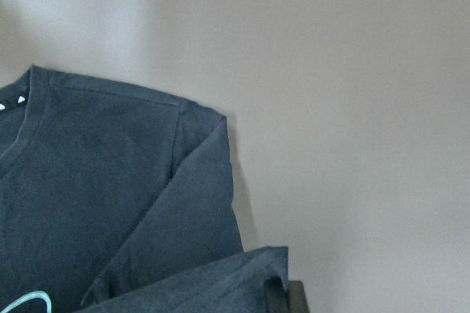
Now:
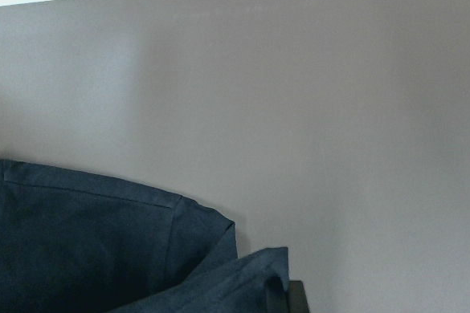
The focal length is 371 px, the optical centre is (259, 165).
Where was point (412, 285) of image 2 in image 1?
[369, 164]
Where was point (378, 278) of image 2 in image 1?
[341, 158]
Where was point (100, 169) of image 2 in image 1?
[122, 76]
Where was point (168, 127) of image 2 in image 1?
[176, 43]
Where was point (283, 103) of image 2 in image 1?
[269, 23]
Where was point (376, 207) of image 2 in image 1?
[343, 105]
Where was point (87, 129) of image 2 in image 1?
[112, 46]
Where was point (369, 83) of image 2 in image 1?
[342, 6]
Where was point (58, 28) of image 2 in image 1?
out of view
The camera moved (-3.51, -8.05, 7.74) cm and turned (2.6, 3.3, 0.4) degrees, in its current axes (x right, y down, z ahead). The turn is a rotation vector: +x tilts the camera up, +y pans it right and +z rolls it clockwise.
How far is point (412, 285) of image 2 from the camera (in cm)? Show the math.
Same point in image 1: (369, 164)
Lens distortion: small
With the camera's turn undone = (369, 164) rotated by (-2.6, -3.3, -0.4) degrees = (346, 180)
Disparity in y = 180 - 285 = -105 px
Pixels from centre = 180 - 165 = 15 px
Depth = (focal length * move down - pixels from centre * move ahead) / disparity = (371 * (-8.05) - 15 * 7.74) / (-105) = (-2986.55 - 116.1) / (-105) = -3102.65 / (-105) = 29.5 cm
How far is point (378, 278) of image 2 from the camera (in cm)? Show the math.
Same point in image 1: (341, 158)
Lens distortion: small
With the camera's turn undone = (341, 158) rotated by (-2.6, -3.3, -0.4) degrees = (319, 174)
Disparity in y = 174 - 278 = -104 px
Pixels from centre = 174 - 165 = 9 px
Depth = (focal length * move down - pixels from centre * move ahead) / disparity = (371 * (-8.05) - 9 * 7.74) / (-104) = (-2986.55 - 69.66) / (-104) = -3056.21 / (-104) = 29.4 cm
